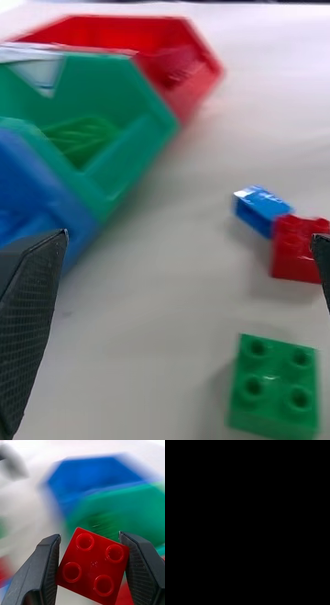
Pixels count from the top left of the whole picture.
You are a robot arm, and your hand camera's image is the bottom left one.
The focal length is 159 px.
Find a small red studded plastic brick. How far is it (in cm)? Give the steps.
Position in the image: (93, 567)
Endpoints: (64, 554), (122, 578)
Size in pixels = √((122 - 64)² + (578 - 554)²) = 63 px
Physical size ≈ 3.2 cm
Distance = focal length × physical size / size in pixels = 159 × 3.2 / 63 = 8.1 cm
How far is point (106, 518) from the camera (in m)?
0.253
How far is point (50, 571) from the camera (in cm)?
6.8
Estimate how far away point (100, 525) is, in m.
0.244
